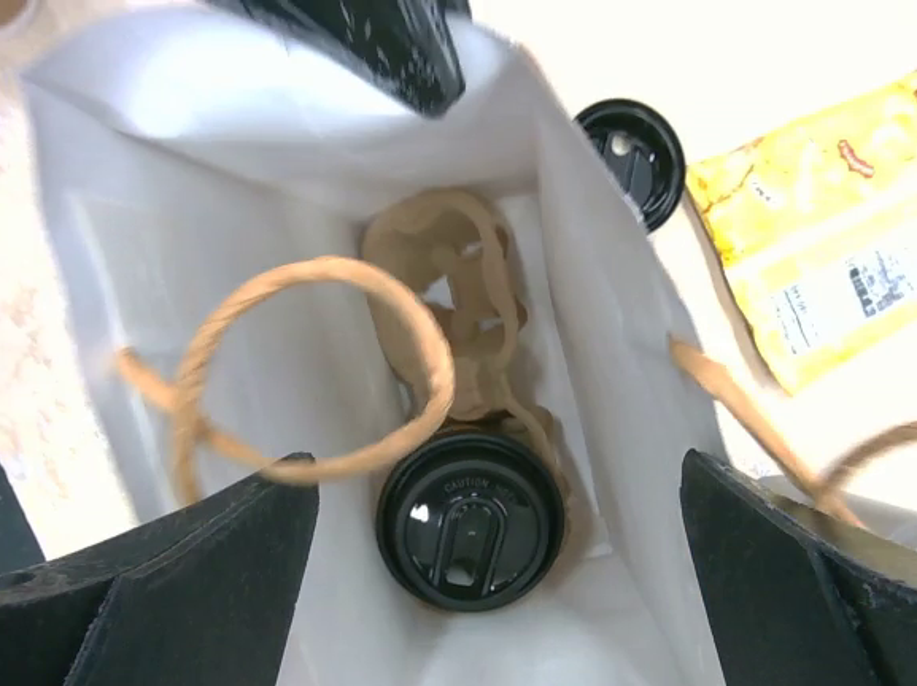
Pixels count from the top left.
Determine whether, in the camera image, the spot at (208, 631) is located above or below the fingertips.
below
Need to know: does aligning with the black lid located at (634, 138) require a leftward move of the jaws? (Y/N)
N
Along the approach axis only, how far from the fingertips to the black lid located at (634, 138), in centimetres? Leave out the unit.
31.6
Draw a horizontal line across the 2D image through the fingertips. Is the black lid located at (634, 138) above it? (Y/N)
Y
